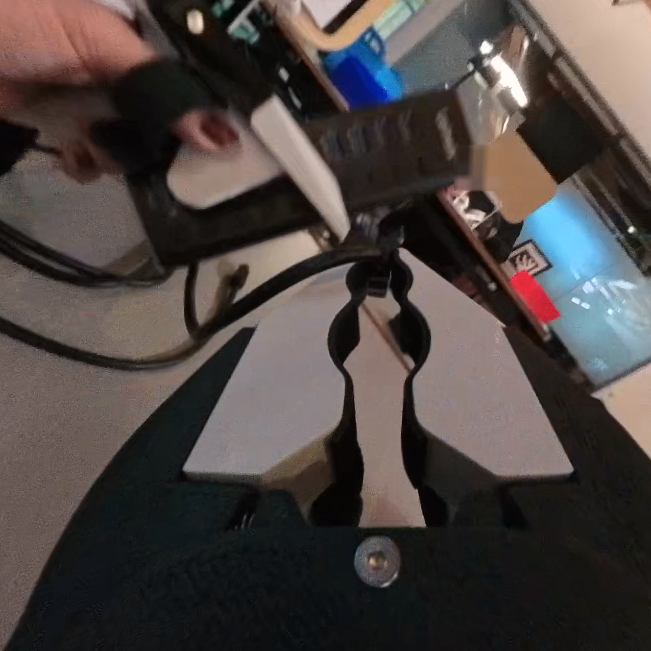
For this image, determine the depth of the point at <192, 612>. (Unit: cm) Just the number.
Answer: 5.2
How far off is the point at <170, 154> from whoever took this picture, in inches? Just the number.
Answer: 6.8
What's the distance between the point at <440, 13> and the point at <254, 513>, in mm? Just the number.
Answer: 4483
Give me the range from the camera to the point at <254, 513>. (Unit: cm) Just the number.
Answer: 6.6
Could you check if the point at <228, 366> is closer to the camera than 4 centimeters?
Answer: no
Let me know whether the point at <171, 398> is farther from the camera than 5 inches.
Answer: no
